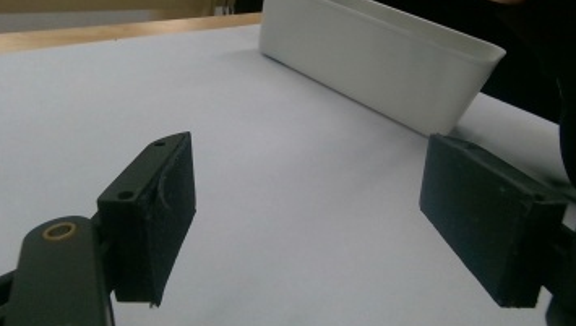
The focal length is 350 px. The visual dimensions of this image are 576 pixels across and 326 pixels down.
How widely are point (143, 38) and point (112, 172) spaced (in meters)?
0.262

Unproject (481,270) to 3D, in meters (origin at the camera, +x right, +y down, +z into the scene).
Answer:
(0.045, 0.025, 0.085)

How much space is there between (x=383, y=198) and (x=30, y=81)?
0.317 m

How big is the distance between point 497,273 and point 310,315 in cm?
12.6

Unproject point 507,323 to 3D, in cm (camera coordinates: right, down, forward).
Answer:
(12.9, 9.5, 21.5)

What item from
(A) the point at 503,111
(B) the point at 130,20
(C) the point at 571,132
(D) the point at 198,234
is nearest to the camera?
(D) the point at 198,234

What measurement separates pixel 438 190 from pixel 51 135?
262 millimetres

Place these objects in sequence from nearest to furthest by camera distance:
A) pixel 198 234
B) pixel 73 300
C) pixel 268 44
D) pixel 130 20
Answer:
pixel 73 300 → pixel 198 234 → pixel 268 44 → pixel 130 20

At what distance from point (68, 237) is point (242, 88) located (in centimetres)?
33.0

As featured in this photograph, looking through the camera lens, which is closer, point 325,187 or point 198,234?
point 198,234

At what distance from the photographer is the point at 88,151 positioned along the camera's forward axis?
243 mm

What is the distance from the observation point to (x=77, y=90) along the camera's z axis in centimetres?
30.2

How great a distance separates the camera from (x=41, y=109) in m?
0.269

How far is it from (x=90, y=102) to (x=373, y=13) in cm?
34.5

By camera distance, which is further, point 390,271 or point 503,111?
point 503,111

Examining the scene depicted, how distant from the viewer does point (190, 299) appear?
0.178 meters

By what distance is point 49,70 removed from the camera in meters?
0.317

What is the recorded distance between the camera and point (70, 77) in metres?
0.316

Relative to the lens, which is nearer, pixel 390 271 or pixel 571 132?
pixel 390 271

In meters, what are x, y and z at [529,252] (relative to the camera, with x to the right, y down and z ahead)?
(0.049, 0.018, 0.074)

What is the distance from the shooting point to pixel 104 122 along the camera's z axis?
274 millimetres

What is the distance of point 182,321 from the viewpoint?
168mm

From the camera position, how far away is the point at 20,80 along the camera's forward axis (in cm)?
29.4
